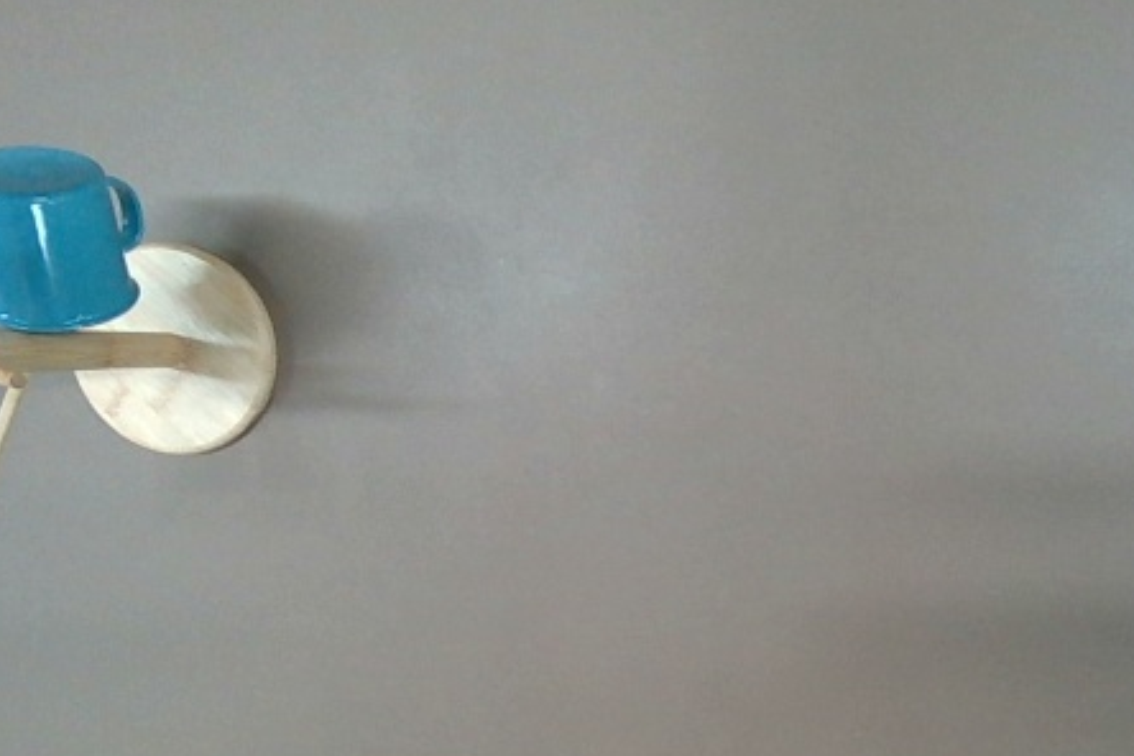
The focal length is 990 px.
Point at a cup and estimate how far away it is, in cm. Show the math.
Position in the image: (49, 226)
Edge pixels: (48, 149), (48, 330)
Apparent size = 330 - 149 = 181 px
True size: about 8.8 cm
Distance from the camera = focal length * true size / apparent size = 990 * 8.8 / 181 = 48.1 cm
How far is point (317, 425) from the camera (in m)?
0.632
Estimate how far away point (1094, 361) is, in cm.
60.0
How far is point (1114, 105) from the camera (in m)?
0.575
